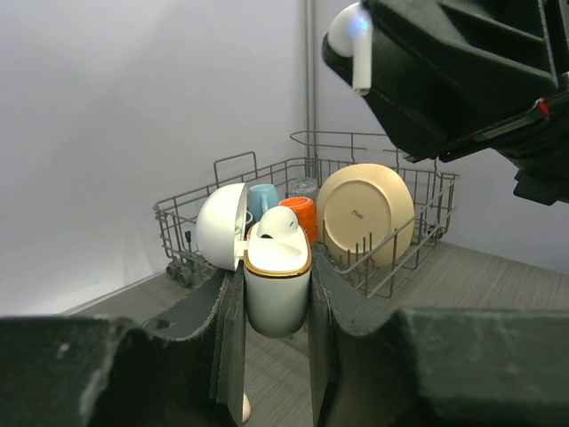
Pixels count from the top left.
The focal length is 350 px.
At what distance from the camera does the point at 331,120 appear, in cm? 99 centimeters from the camera.
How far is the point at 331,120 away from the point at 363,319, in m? 0.96 meters
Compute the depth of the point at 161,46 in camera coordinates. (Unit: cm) Looks like 67 centimeters.
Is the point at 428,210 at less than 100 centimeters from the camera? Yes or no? yes
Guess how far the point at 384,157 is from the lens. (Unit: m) About 0.90 meters from the camera.
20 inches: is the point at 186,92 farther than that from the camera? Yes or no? yes
